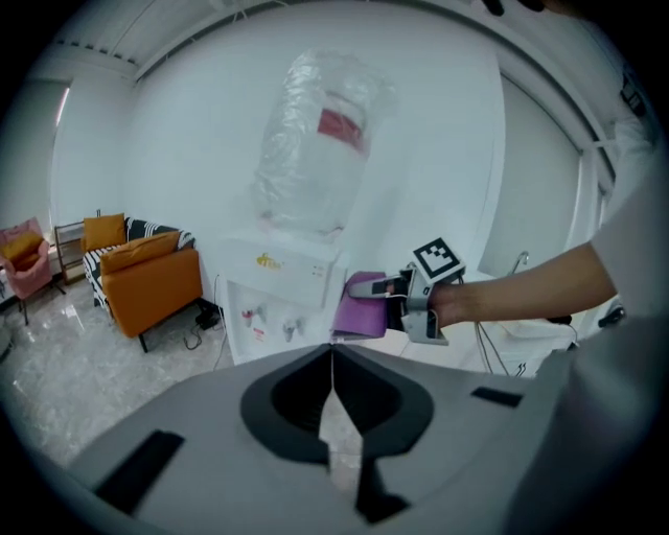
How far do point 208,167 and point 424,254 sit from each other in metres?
1.267

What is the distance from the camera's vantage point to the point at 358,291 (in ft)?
0.919

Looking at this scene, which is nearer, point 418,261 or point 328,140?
point 418,261

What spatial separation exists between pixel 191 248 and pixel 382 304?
1.372 m

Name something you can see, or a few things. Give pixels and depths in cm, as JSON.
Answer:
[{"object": "cloth", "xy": [361, 317], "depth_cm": 27.0}, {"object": "dispenser", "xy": [276, 281], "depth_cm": 31.7}]

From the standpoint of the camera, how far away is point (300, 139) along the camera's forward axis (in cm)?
25.1

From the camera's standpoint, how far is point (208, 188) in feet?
2.647

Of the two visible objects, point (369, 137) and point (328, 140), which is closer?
point (328, 140)

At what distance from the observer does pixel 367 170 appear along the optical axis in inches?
26.76

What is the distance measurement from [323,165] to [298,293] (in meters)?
0.268

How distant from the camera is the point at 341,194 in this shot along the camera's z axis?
35.7 cm

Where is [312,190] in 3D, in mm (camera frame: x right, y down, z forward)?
(-46, -168, 319)

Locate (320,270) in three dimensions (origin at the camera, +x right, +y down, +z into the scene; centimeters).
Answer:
(-2.5, 0.4, 29.9)

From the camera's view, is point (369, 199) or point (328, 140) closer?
point (328, 140)

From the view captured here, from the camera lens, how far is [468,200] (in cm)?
64.0

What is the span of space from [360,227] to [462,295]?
24.50 inches

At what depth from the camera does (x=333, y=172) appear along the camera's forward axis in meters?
0.307

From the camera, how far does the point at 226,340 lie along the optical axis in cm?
90.6
